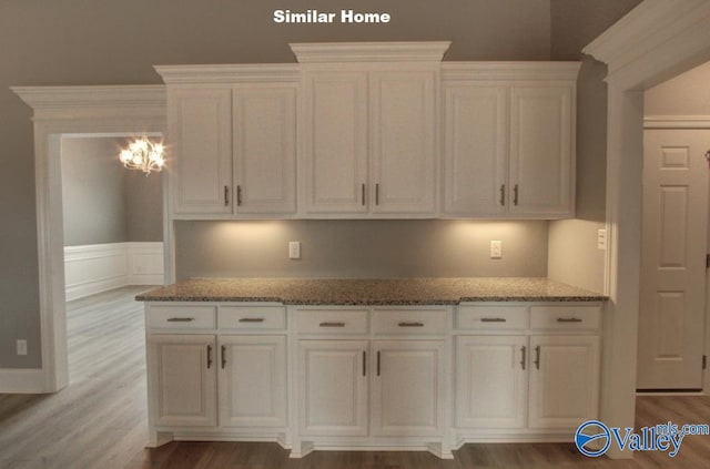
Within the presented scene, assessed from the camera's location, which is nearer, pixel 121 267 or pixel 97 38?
pixel 97 38

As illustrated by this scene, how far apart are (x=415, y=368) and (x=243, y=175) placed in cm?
173

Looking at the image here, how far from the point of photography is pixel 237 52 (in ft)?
10.6

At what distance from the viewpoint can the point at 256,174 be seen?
9.29ft

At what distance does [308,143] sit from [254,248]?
0.98 metres

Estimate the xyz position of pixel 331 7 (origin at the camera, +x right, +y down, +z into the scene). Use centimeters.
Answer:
(-19, -179, 319)

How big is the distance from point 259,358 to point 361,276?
1.04 meters

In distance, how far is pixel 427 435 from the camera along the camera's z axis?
251cm

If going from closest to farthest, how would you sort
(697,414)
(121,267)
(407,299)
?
(407,299)
(697,414)
(121,267)

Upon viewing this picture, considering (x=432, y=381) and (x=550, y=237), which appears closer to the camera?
(x=432, y=381)

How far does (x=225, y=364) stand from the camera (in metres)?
2.55

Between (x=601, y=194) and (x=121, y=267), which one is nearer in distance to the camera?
(x=601, y=194)

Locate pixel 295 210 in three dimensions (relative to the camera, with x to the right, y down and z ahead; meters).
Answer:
(-0.42, -0.17, 2.84)

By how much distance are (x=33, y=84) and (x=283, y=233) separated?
7.92 ft

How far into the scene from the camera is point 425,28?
320cm

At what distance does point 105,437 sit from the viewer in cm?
272

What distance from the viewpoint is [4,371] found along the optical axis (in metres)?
3.42

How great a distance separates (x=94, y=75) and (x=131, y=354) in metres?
2.77

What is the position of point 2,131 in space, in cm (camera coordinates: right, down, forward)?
(-293, -86, 337)

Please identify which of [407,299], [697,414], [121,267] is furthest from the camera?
[121,267]

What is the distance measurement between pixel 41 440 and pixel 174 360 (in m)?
1.10

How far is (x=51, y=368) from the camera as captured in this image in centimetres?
342

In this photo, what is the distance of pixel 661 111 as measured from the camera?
3.25 meters
